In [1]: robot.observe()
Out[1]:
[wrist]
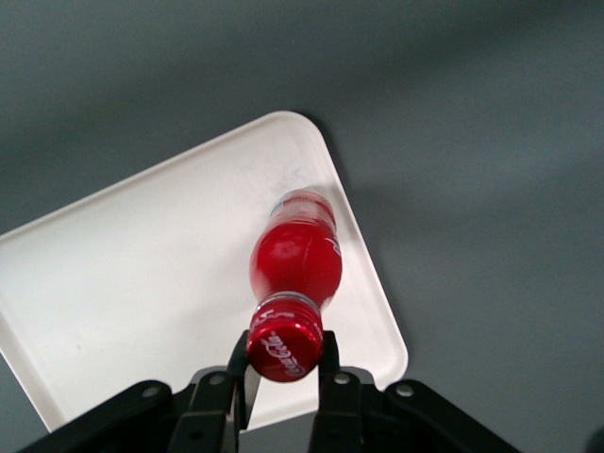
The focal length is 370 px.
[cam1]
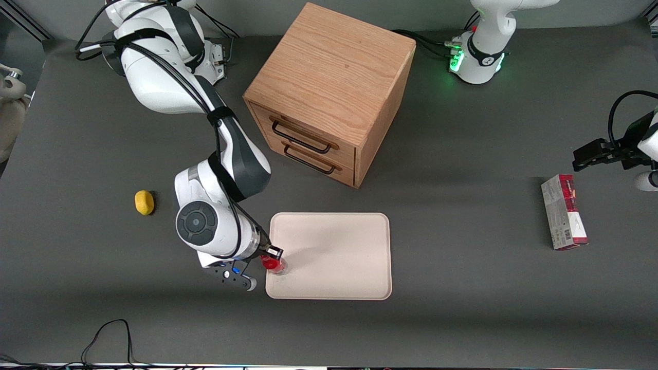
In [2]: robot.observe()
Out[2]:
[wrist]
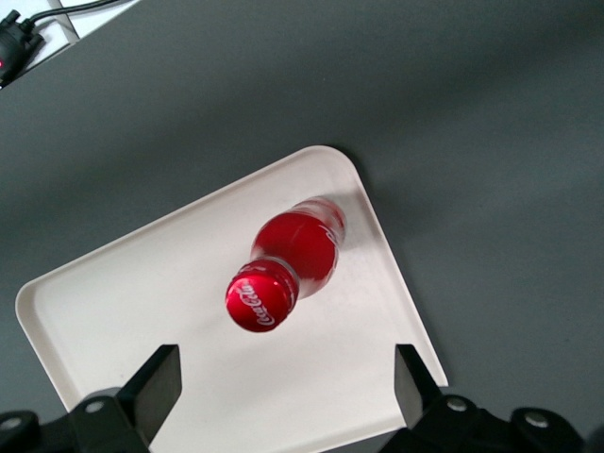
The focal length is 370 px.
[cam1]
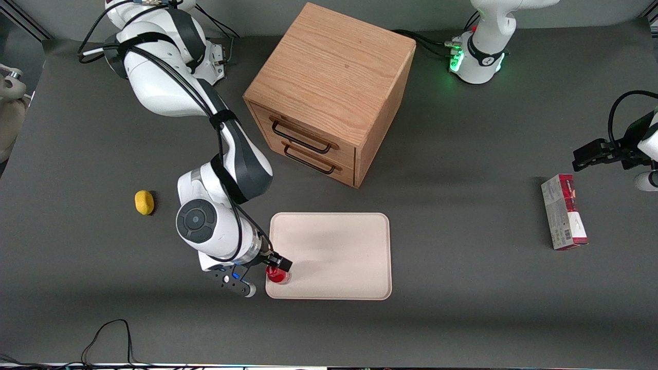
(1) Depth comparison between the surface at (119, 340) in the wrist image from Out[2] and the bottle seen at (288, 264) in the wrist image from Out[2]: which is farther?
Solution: The surface at (119, 340) in the wrist image from Out[2].
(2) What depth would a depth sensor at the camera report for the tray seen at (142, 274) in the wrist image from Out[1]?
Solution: 13.1 inches.
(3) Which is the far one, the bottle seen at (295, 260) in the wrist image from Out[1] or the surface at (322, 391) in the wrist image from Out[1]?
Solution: The bottle seen at (295, 260) in the wrist image from Out[1].
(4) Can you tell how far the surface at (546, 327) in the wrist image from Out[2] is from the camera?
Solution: 12.1 inches.
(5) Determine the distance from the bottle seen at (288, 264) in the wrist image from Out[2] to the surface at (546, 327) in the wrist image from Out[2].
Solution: 10.2 inches.
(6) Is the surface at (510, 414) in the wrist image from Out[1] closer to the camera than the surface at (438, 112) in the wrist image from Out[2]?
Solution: No.
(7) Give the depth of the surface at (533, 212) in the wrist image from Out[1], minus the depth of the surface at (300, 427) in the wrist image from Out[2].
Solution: -2.1 inches.
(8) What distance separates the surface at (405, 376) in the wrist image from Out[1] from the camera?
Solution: 13.4 inches.
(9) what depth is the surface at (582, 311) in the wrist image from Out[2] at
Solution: 11.9 inches.
